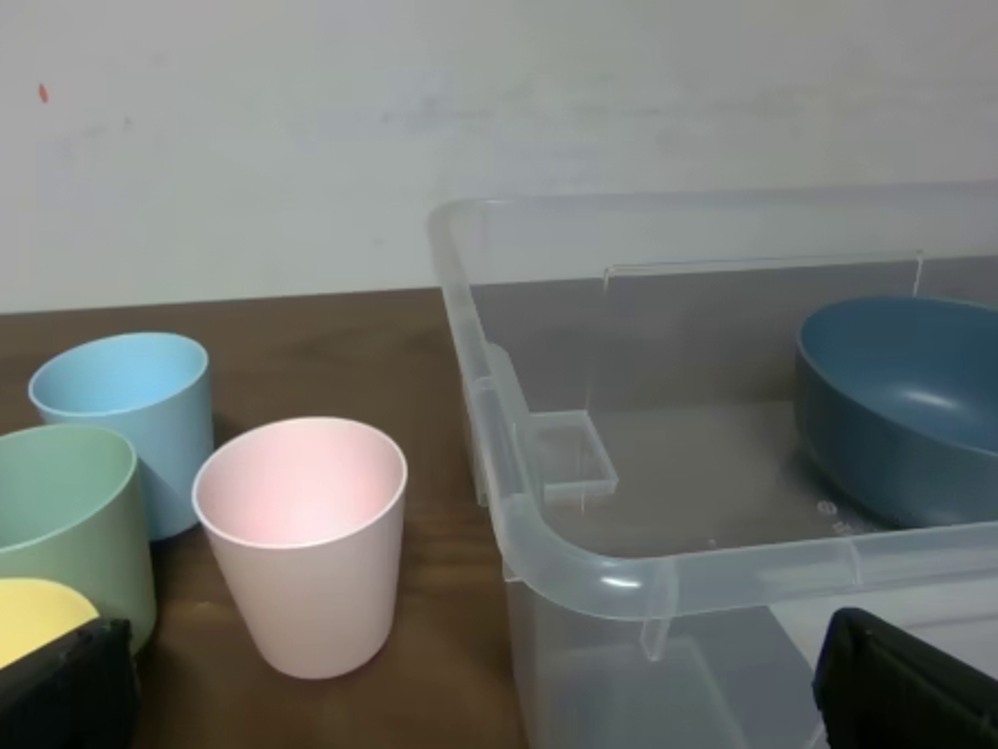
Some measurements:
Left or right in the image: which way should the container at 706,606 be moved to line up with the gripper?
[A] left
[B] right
A
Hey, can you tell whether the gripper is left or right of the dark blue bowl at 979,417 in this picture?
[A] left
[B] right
A
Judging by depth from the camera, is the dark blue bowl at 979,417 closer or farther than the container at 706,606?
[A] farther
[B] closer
A
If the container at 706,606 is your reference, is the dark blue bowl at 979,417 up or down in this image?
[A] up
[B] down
A
